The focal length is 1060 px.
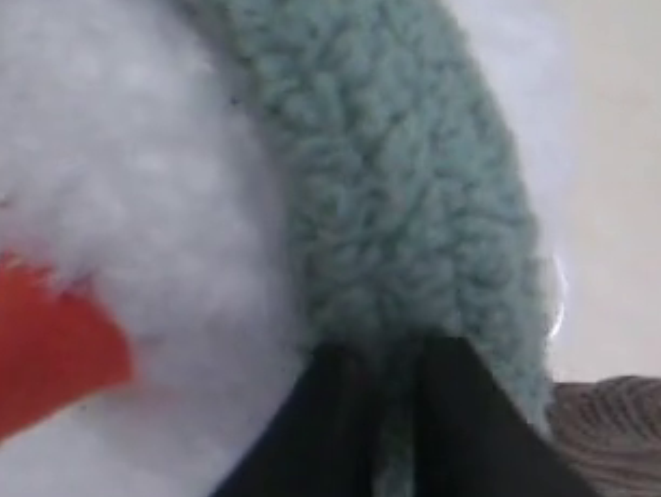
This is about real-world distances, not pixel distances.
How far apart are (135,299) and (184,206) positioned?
0.053 feet

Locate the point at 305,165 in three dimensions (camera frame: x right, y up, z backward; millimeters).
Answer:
(-3, 9, -121)

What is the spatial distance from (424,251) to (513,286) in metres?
0.01

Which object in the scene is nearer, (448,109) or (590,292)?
(448,109)

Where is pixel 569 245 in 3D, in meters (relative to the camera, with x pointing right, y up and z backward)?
(0.075, 0.001, -0.333)

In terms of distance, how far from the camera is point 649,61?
0.34 meters

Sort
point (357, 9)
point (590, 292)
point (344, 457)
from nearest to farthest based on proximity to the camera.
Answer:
point (344, 457), point (357, 9), point (590, 292)

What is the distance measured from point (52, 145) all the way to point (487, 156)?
0.06m

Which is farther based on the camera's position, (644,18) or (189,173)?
(644,18)

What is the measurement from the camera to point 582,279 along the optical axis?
1.099 feet

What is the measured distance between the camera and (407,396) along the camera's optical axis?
129 millimetres

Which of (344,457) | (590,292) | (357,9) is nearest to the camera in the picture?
(344,457)

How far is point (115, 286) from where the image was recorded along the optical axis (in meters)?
0.14

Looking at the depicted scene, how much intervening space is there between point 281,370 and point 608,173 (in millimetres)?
219

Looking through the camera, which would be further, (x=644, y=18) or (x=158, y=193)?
(x=644, y=18)

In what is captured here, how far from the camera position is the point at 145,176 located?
0.441ft

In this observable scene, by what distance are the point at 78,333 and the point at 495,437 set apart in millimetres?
70

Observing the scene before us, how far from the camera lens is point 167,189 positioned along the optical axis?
5.29 inches

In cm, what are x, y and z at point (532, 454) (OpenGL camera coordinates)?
(1.7, -1.7, -9.0)

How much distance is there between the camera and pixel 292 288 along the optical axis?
0.13 metres

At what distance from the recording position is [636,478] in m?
0.20

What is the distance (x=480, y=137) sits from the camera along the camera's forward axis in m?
0.12

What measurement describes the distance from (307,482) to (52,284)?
0.226 ft
